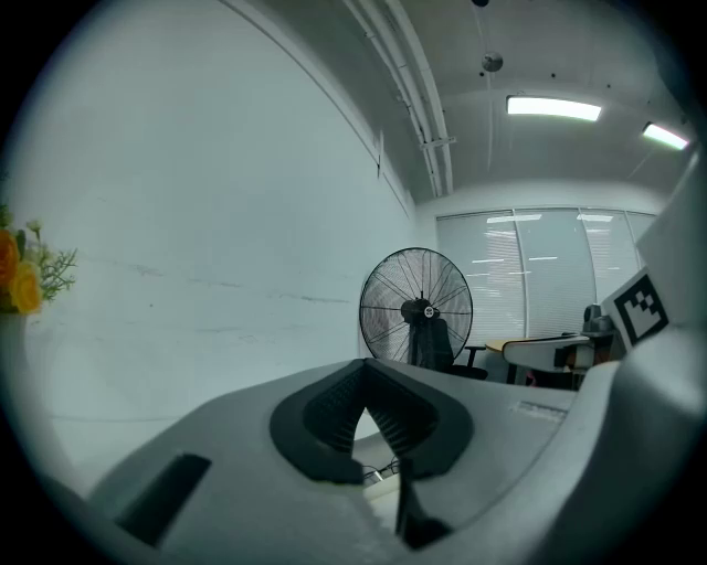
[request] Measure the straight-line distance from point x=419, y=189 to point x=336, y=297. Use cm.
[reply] approx 241.8cm
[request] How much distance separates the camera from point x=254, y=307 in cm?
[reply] Maybe 39.9cm.
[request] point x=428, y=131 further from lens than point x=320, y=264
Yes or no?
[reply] yes
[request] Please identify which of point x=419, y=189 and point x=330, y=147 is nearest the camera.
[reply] The nearer one is point x=330, y=147.
